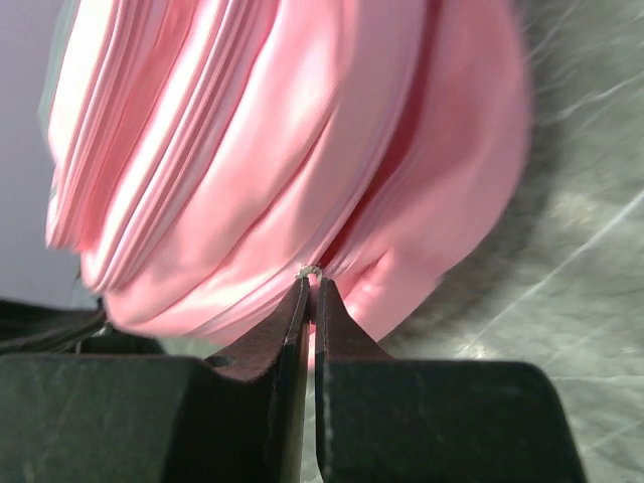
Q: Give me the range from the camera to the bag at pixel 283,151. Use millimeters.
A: I'd say 148 mm.
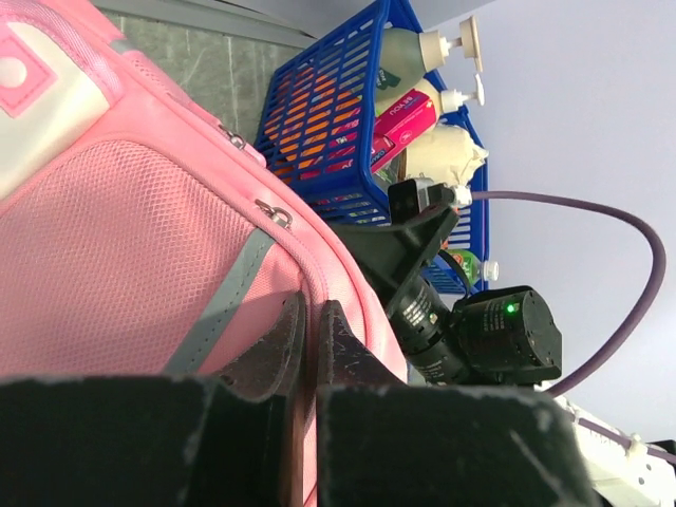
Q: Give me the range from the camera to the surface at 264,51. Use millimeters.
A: I'd say 590 mm.
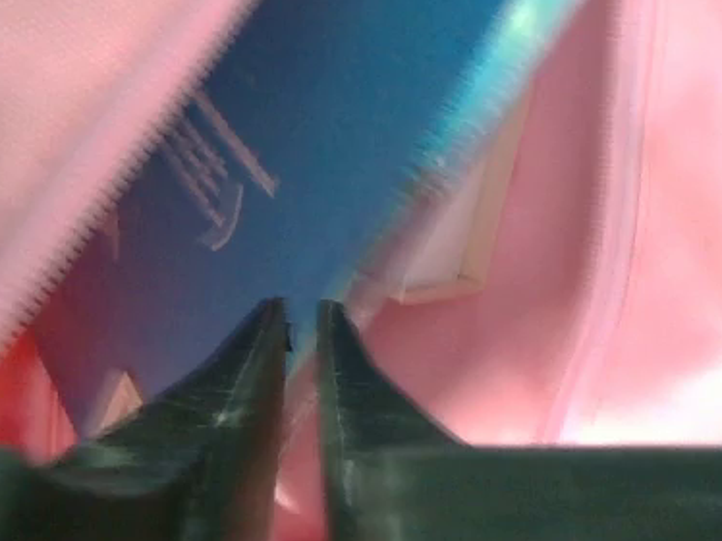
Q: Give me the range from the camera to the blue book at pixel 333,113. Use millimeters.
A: I'd say 157 mm.
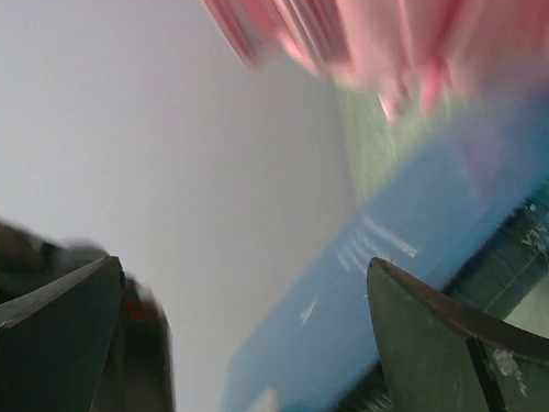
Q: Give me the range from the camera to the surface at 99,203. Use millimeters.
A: I'd say 727 mm.
